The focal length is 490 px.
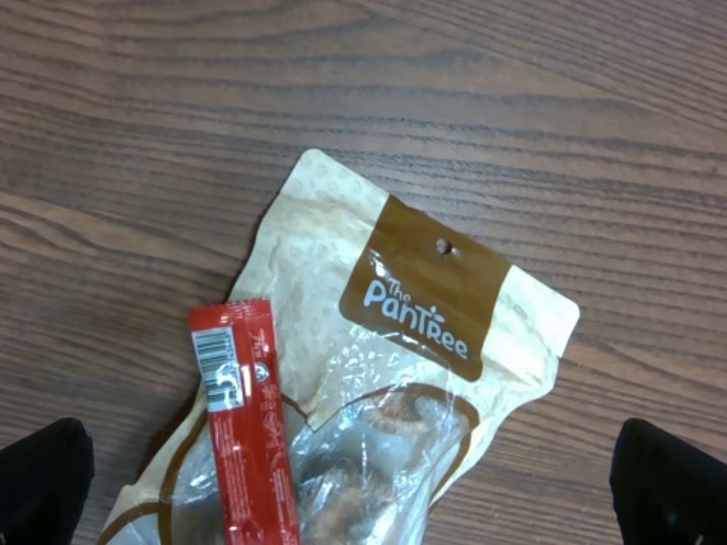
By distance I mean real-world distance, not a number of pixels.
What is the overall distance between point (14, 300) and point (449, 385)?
18.8cm

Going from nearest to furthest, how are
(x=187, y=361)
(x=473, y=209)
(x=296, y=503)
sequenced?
1. (x=296, y=503)
2. (x=187, y=361)
3. (x=473, y=209)

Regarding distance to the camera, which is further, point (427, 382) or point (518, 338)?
point (518, 338)

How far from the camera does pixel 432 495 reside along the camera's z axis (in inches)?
9.06

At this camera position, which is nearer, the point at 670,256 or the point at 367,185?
the point at 367,185

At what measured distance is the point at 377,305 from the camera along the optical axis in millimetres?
204

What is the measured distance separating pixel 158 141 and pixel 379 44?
109mm

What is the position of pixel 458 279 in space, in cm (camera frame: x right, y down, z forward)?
(4.3, 0.3, 22.7)

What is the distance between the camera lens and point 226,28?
0.705ft

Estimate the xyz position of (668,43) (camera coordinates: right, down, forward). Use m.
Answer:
(0.155, -0.116, 0.254)

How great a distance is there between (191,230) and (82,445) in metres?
0.138

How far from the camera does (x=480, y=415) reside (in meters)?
0.219

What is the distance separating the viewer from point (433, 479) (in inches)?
8.77

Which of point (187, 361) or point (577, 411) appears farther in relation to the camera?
point (577, 411)

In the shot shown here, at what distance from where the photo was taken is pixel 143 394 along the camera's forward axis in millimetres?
213

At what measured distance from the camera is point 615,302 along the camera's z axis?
0.253 metres

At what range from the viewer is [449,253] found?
229mm

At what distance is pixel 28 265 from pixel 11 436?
0.074 meters

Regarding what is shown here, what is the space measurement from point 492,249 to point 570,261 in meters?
0.041

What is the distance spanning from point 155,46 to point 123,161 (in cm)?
5.2

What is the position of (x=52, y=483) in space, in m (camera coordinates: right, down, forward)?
(-0.051, 0.035, 0.078)

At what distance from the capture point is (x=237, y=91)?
0.710 feet

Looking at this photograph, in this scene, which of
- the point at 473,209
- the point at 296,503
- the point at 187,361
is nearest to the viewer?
the point at 296,503
